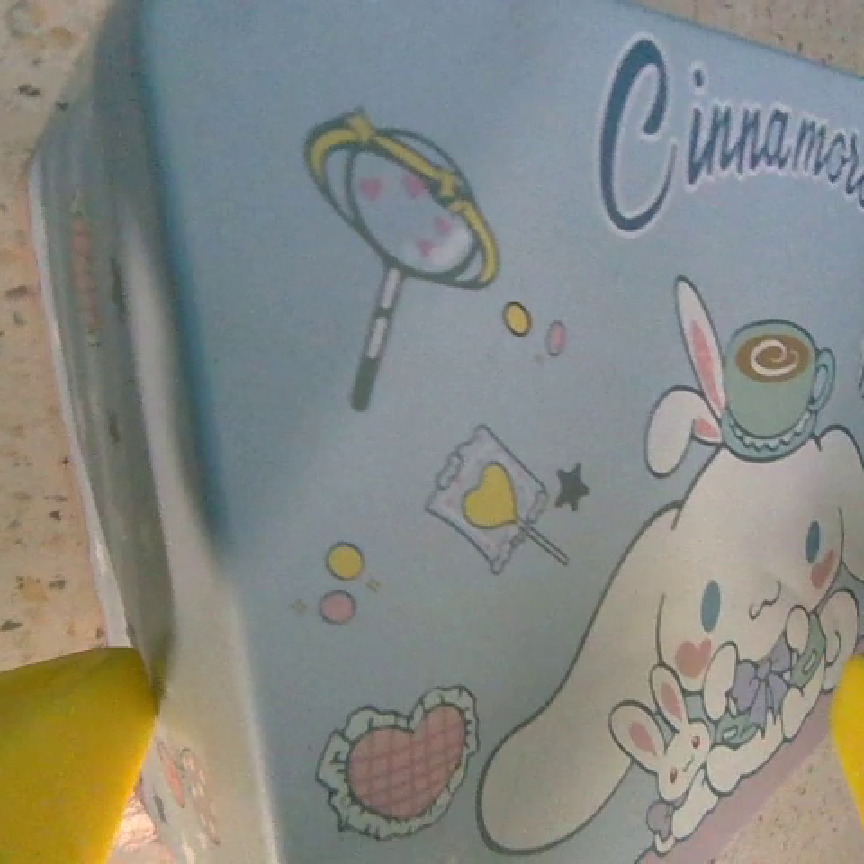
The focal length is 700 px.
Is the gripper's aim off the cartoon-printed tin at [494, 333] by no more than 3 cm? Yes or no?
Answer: No
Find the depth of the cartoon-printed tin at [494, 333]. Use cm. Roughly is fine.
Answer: The camera is 7 cm from the cartoon-printed tin at [494, 333].
